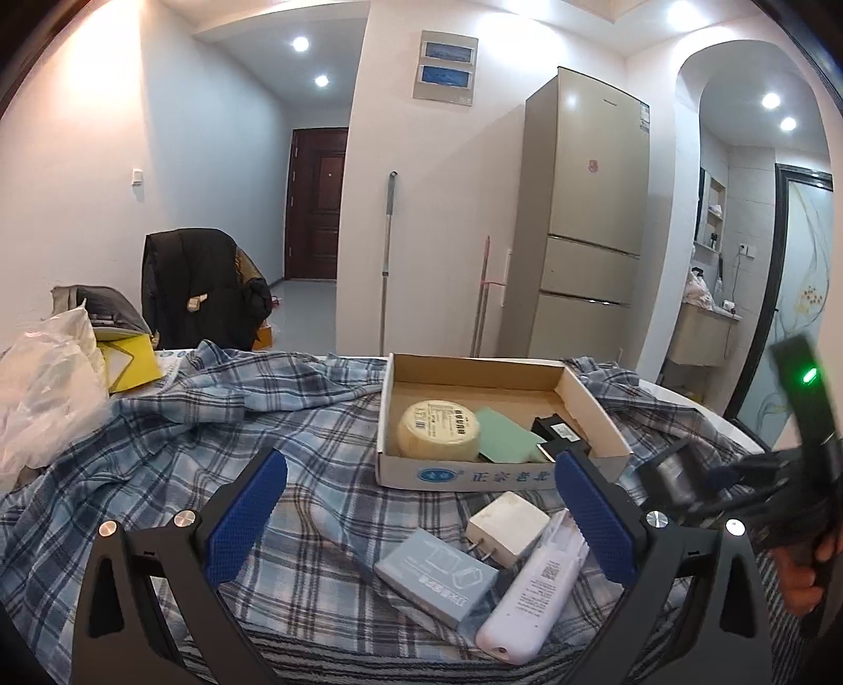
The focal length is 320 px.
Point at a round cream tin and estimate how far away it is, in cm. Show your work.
Position in the image: (439, 436)
Edge pixels: (397, 429), (479, 431)
Apparent size = √((479 - 397)² + (431 - 429)²) = 82 px
Real size ≈ 6.9 cm
Depth = focal length · real size / apparent size = 320 · 6.9 / 82 = 26.9 cm
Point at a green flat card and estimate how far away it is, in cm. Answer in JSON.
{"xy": [503, 436], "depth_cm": 32.4}
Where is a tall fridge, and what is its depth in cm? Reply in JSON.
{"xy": [585, 221], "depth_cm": 118.5}
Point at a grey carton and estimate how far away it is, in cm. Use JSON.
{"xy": [436, 576], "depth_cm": 16.6}
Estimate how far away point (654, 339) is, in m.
1.521
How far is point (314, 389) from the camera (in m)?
0.378
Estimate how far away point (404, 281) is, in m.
1.743
